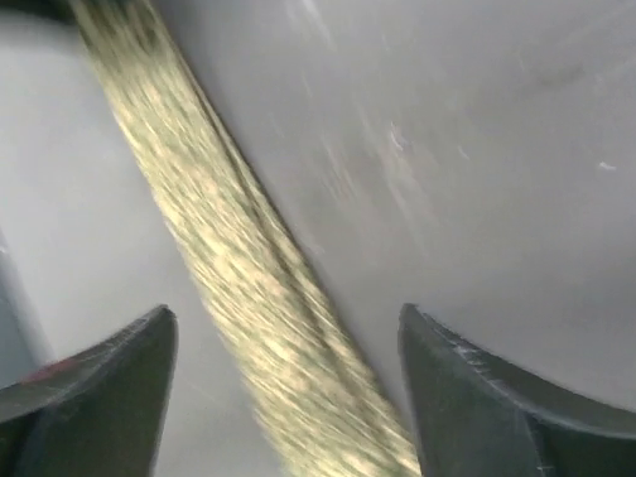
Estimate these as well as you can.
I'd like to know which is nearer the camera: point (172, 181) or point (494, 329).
point (494, 329)

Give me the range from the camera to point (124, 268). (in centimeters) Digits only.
25.7

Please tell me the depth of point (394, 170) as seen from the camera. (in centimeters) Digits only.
21.3

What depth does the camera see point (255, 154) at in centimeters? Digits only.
23.2

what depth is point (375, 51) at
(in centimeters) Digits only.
21.3

